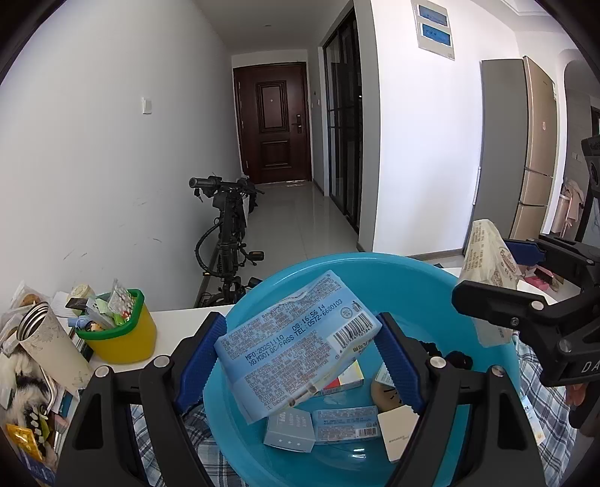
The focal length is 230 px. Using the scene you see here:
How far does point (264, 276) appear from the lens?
174.3 centimetres

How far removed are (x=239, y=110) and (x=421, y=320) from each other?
4050 millimetres

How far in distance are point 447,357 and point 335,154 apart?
292.4 cm

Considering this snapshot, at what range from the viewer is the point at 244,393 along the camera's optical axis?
0.083 metres

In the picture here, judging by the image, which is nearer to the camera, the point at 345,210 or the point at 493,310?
the point at 493,310

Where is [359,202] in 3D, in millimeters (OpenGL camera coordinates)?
(580, 489, -2163)

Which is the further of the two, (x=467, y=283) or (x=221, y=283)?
(x=221, y=283)

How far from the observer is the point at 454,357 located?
0.680 feet

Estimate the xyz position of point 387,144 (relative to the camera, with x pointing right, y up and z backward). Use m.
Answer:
(0.552, 0.679, -1.253)

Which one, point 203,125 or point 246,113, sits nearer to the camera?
point 203,125

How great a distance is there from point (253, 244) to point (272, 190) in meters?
1.737

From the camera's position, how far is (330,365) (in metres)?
0.094

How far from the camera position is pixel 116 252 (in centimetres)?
65.2

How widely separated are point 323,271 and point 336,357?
244 millimetres

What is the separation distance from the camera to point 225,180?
2.578m

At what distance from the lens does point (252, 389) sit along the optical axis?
0.084 meters

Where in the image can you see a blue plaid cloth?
[544, 412]

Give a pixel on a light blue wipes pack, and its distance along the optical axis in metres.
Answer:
(293,345), 0.098 metres

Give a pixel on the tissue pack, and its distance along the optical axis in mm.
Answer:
[484,262], 100 mm

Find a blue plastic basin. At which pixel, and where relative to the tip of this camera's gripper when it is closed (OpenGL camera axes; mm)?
[375,277], offset (116, -3, -206)

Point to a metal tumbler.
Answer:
[49, 345]

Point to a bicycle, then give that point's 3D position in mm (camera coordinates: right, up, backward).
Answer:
[229,232], at (-306, 88, -971)

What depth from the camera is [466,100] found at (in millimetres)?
1053
